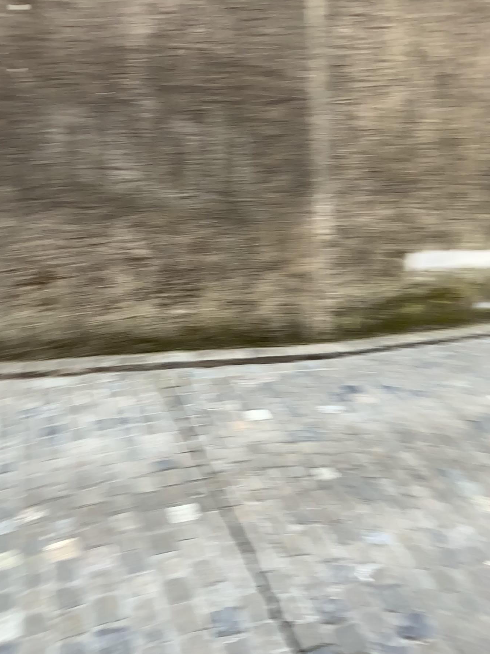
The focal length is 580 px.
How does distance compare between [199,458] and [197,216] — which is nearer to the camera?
[199,458]

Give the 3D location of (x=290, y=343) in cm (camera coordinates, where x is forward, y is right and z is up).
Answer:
(361, 28, -10)

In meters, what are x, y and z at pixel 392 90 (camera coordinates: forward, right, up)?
(3.43, 0.87, 1.39)

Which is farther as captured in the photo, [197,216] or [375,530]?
[197,216]

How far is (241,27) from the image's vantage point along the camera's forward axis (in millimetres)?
3084

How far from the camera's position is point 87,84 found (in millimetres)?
2988

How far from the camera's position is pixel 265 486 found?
2.27 meters

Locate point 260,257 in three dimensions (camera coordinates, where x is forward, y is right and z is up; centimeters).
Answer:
(342, 9, 40)

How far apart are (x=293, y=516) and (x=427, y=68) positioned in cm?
278

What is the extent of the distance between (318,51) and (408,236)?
1239mm

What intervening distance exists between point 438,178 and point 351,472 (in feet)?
7.17

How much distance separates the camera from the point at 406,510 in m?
2.15

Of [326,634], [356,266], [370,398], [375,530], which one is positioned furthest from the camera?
[356,266]

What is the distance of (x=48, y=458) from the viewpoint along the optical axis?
2394mm

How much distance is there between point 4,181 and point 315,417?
1.99 m

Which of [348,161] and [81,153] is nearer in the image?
[81,153]

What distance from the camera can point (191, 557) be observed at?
1.90 m

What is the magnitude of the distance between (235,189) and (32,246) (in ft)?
3.79

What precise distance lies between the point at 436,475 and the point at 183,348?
1.65 metres

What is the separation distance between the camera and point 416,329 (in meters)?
3.90

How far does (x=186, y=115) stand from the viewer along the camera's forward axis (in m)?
3.13

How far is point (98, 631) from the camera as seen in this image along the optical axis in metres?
1.62

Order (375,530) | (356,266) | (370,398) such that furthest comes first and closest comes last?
(356,266)
(370,398)
(375,530)
